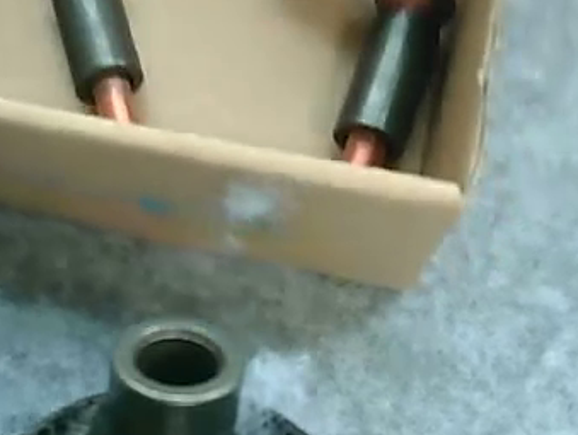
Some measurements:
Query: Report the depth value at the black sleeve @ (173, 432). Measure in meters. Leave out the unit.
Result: 0.101
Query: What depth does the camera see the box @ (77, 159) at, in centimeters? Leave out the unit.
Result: 15.1
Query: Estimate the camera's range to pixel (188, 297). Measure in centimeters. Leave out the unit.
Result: 18.1
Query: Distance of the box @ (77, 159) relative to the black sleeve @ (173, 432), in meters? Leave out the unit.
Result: 0.070
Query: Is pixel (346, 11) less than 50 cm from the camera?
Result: Yes.
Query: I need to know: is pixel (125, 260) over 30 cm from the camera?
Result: No.
